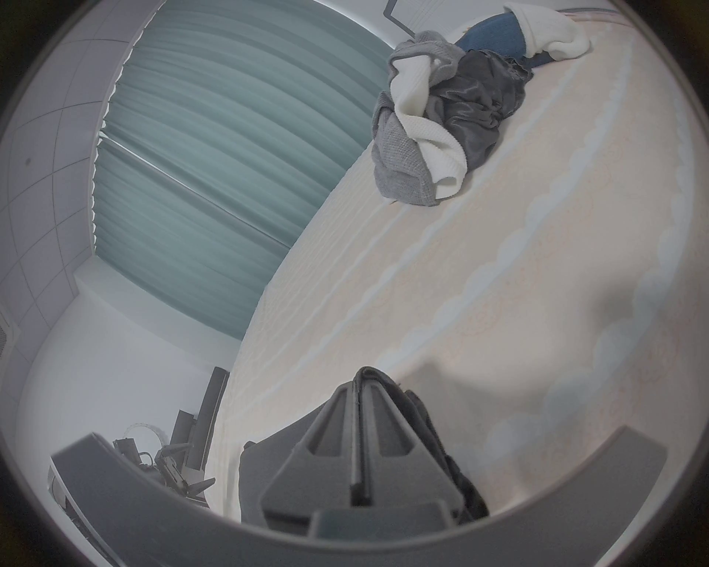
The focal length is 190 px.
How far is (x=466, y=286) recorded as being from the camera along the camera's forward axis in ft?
0.361

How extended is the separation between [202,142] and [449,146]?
1738mm

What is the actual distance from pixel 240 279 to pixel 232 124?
4.522 ft

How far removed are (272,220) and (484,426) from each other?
1.665m

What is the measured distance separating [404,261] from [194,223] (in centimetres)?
193.2

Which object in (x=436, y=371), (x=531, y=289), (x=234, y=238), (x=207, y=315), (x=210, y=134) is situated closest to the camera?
(x=531, y=289)

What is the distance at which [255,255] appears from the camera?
1.615 m

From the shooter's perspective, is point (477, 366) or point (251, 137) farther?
point (251, 137)

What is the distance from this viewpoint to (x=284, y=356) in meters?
0.320

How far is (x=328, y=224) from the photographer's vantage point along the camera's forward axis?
564 millimetres

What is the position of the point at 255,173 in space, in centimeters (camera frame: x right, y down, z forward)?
(-72.8, -81.8, 120.3)

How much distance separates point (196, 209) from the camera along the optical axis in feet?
4.164

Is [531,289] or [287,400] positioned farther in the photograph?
[287,400]

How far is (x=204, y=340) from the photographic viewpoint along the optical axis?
6.487 ft

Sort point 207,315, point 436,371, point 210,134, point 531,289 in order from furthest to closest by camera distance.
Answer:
1. point 207,315
2. point 210,134
3. point 436,371
4. point 531,289

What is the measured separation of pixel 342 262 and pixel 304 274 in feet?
0.700

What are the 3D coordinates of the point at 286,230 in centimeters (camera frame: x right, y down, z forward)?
(-55.9, -44.8, 151.2)

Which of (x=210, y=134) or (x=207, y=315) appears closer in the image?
(x=210, y=134)

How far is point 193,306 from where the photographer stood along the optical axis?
1889 mm

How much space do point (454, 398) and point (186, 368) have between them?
9.085 feet

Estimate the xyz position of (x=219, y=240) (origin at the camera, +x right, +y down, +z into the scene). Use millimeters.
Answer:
(-1207, -394, 1475)

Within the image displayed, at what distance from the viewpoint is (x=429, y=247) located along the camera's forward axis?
15.5cm

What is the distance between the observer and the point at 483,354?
0.083 m
